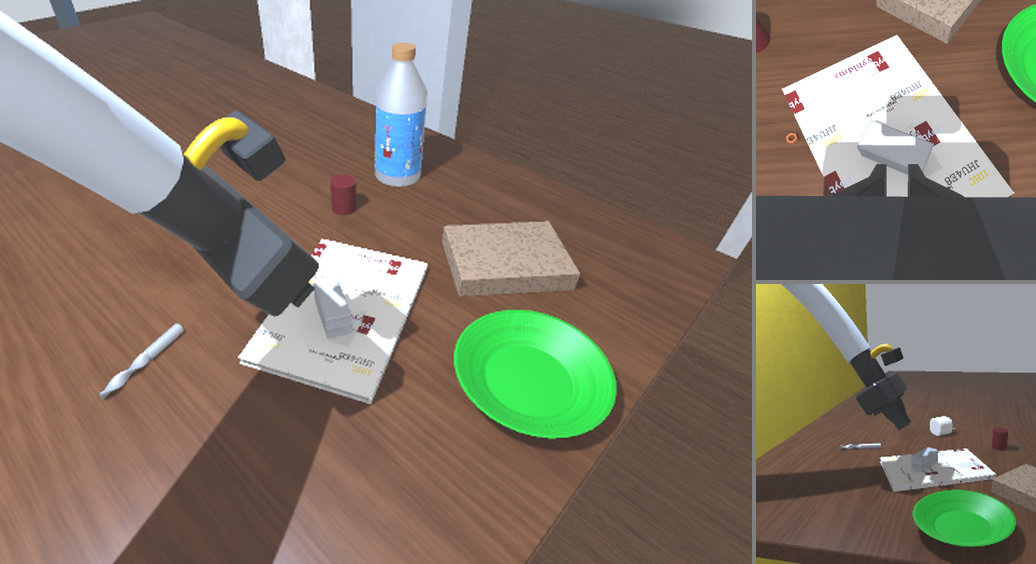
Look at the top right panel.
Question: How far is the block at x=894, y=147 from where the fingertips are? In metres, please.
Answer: 0.064 metres

